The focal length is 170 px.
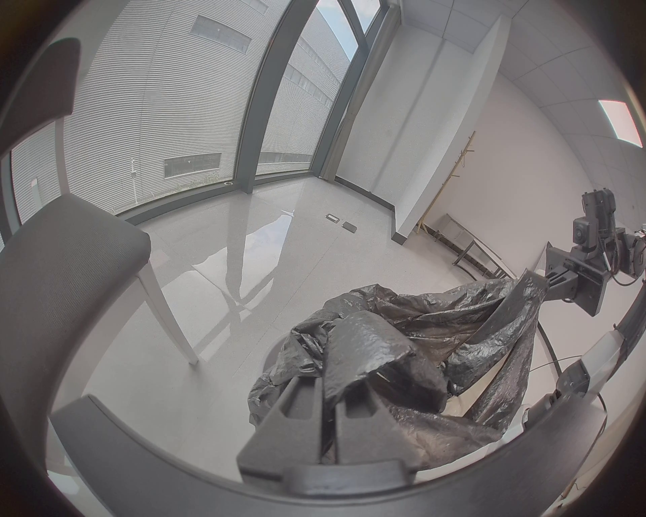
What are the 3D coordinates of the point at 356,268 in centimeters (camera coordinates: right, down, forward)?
(19.9, 6.2, 105.6)

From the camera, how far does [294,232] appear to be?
1106mm

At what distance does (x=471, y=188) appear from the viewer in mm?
1883

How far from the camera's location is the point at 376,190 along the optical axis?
100.16 inches

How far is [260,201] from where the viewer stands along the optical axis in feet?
4.154

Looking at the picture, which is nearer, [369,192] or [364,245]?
[364,245]

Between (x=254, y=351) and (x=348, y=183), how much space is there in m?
2.668

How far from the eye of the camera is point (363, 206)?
7.027 feet

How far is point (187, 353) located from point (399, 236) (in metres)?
1.729

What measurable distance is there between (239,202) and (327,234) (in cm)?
68.0

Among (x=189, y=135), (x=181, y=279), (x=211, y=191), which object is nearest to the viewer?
(x=181, y=279)

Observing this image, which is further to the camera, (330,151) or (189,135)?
(330,151)

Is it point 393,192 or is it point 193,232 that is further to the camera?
point 393,192

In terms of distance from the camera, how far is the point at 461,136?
3.296 ft

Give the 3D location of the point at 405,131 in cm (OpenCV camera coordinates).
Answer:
(114.7, -179.2, 196.4)

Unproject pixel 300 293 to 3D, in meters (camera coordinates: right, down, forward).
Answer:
(-0.103, 0.154, 0.758)

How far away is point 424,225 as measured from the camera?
236.8 centimetres

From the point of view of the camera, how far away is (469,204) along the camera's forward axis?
1988 millimetres

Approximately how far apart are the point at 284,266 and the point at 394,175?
2.324 m

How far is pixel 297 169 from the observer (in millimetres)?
2127

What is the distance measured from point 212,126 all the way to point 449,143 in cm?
179.2

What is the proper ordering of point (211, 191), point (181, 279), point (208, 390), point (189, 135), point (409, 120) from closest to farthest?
1. point (208, 390)
2. point (181, 279)
3. point (189, 135)
4. point (211, 191)
5. point (409, 120)

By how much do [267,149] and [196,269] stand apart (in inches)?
51.50
